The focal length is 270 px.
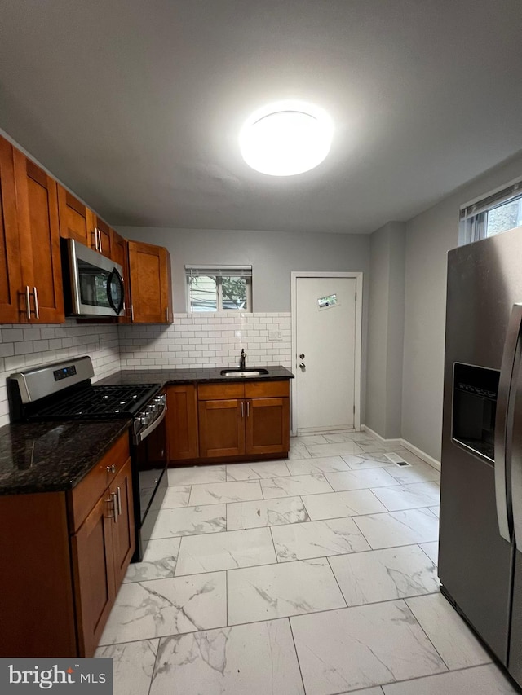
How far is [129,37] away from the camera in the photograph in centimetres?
103

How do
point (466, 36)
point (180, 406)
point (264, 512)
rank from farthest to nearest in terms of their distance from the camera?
point (180, 406) > point (264, 512) > point (466, 36)

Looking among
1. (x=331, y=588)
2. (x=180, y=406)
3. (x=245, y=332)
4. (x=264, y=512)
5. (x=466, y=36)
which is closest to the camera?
(x=466, y=36)

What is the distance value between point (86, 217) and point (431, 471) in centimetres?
357

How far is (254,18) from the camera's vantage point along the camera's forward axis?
3.18ft

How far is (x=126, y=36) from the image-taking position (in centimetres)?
103

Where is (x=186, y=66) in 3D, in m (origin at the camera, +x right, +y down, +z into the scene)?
(-0.32, -1.19, 1.16)

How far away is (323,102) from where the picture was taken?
134cm

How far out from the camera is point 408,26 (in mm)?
1003

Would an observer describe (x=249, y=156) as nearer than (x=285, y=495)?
Yes

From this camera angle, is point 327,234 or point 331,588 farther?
point 327,234

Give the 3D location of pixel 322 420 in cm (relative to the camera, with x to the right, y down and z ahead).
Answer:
(80, 96, 356)

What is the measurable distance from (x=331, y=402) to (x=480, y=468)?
7.93 ft

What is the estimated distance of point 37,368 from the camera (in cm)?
175

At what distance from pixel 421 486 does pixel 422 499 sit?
0.22 metres

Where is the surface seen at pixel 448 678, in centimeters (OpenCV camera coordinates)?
(74, 132, 109)

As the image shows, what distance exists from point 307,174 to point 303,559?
101 inches

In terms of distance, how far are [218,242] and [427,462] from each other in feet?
10.7

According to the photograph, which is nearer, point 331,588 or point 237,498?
point 331,588

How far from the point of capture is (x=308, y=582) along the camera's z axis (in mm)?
1495

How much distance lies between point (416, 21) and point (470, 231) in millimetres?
1786

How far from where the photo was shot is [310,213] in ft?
9.11

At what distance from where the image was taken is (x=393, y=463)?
2.78m
